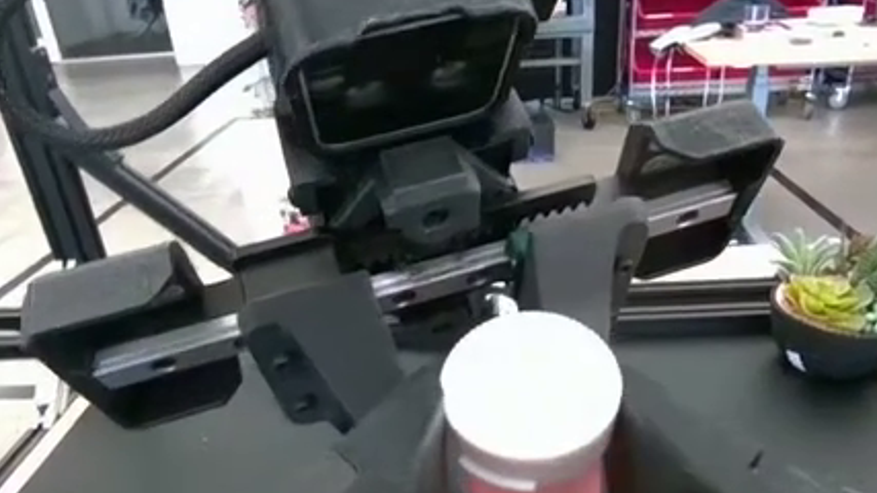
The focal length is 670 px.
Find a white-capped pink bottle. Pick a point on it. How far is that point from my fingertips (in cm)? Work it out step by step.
Where the fingertips would meet: at (518, 390), depth ≈ 10.9 cm
White-capped pink bottle: at (530, 372), depth ≈ 9.4 cm
Ahead = object depth - fingertip depth = 9.4 - 10.9 = -1.5 cm
Right of the fingertips ≈ 0.0 cm
Down from the fingertips ≈ -0.5 cm
Straight-line distance = √(ahead² + right² + down²) = √((-1.5)² + 0.0² + (-0.5)²) = 1.6 cm
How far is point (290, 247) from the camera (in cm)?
15.8
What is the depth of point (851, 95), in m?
4.535
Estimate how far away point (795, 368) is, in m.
0.576
